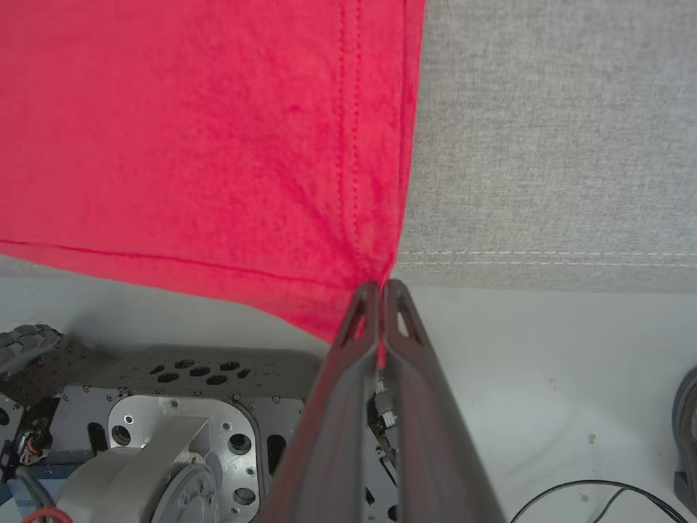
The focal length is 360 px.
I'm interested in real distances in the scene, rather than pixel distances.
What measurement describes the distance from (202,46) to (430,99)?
8.2 cm

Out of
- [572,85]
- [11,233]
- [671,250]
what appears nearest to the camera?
[572,85]

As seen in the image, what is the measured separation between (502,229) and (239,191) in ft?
0.35

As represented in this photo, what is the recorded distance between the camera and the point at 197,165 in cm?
13.8

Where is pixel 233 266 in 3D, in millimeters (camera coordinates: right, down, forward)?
(-49, 2, 153)

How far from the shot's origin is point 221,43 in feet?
0.41

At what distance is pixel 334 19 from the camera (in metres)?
0.12

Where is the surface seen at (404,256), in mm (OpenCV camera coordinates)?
(25, -2, 157)

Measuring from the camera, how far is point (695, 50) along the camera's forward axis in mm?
115

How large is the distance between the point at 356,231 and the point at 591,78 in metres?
0.10

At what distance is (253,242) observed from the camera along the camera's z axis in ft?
0.48

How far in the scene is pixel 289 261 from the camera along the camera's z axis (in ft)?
0.48

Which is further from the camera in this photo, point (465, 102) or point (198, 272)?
point (198, 272)

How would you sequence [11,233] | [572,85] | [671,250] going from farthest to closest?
[11,233] → [671,250] → [572,85]

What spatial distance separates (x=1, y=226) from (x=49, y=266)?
2.6 centimetres

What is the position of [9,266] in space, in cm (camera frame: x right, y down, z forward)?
(-16.8, 0.2, 17.7)

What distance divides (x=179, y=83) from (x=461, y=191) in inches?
4.44

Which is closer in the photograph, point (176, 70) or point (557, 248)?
point (176, 70)

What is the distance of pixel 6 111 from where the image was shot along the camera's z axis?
144mm

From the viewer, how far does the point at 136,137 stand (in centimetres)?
14.0

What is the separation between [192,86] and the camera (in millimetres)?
128

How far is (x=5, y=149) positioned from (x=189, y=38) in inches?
3.90

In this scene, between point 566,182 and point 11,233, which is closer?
point 566,182
